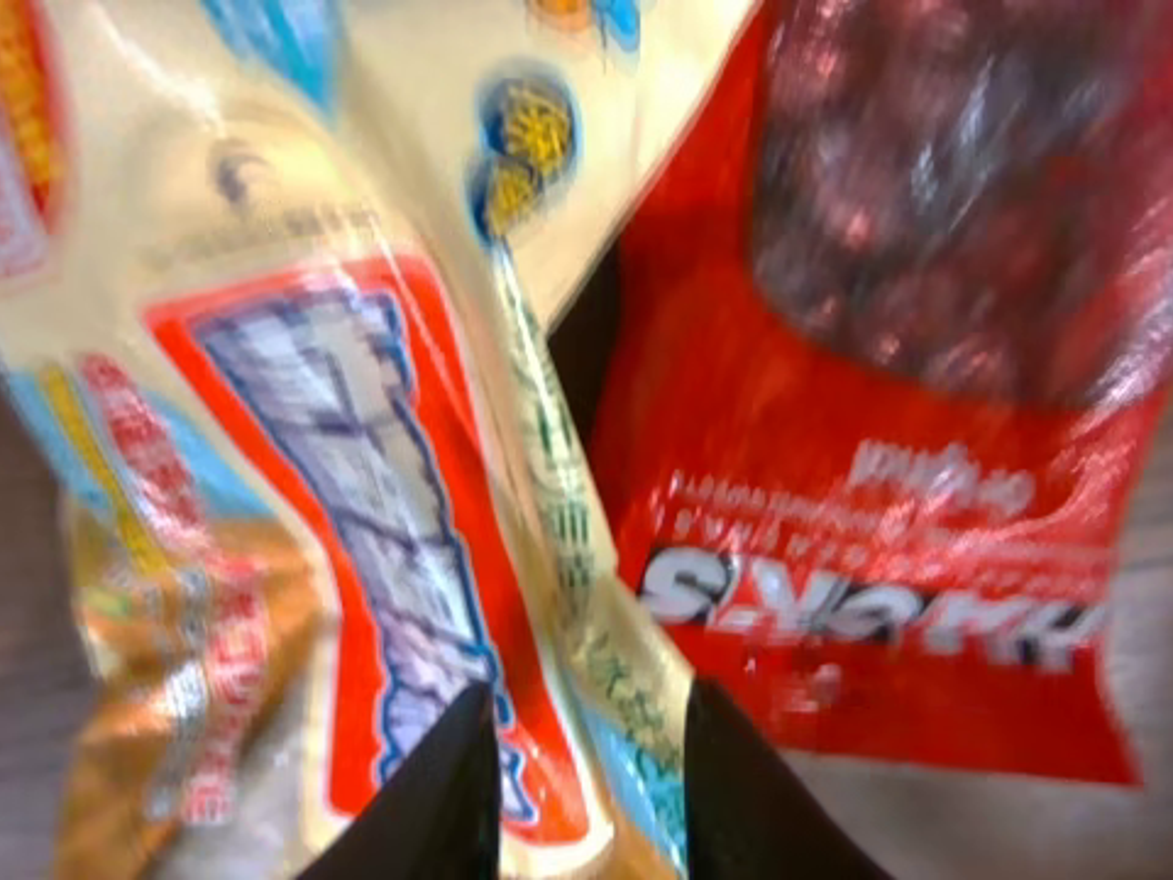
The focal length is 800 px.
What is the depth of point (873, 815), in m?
0.17
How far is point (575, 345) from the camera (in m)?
0.15
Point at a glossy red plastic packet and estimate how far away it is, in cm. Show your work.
Location: (920, 228)
Opposite edges: (623, 303), (1162, 398)
Span in pixels = sqrt((1162 - 623)^2 + (398 - 303)^2) = 547 px
Real span ≈ 9.3 cm
Depth = focal length * real span / span in pixels = 800 * 9.3 / 547 = 13.6 cm
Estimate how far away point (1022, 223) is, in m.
0.13
